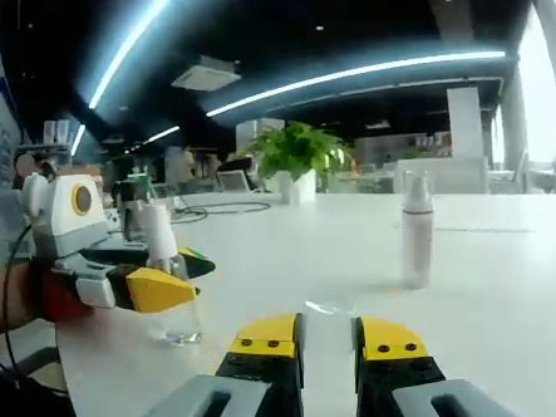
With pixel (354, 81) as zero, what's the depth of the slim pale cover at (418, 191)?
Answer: -396cm.
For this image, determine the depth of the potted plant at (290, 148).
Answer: 92cm.
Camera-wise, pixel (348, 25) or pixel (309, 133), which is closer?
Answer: Pixel (309, 133).
